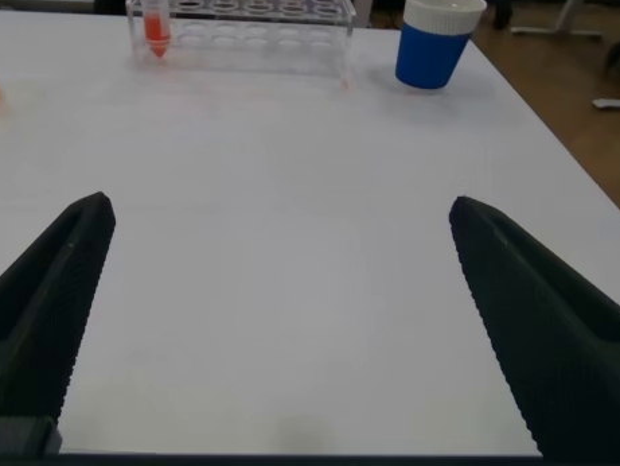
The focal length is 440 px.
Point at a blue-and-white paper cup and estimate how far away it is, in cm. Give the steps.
Position in the image: (439, 26)
Opposite edges: (401, 33), (466, 42)
Apparent size = sqrt((466 - 401)**2 + (42 - 33)**2) = 66 px
True size ~ 6.5 cm
Distance from the camera = focal length * true size / apparent size = 440 * 6.5 / 66 = 43.3 cm
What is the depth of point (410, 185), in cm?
36.4
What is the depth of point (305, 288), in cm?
28.3
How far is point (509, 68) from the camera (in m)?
2.281
